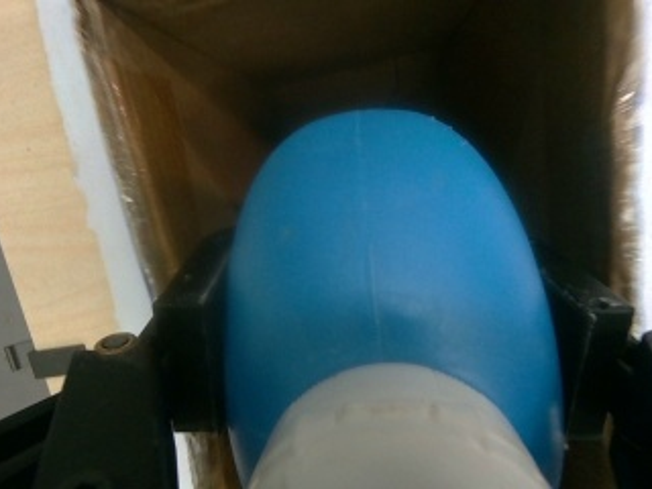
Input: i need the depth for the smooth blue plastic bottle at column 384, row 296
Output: 2.7 in
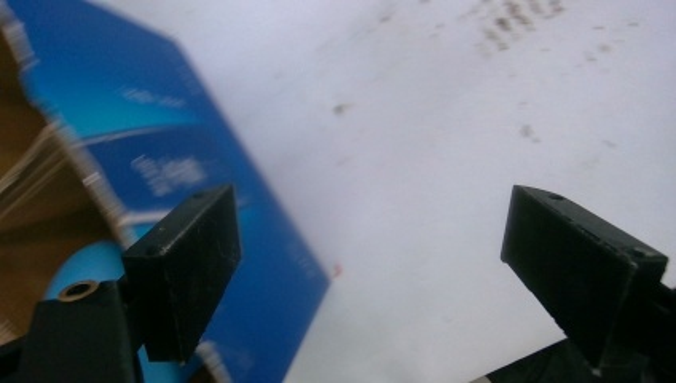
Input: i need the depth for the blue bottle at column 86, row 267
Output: 6.4 in
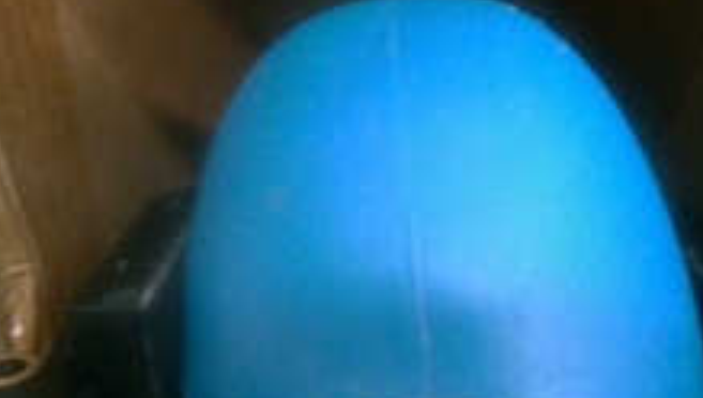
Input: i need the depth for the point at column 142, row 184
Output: 3.7 in
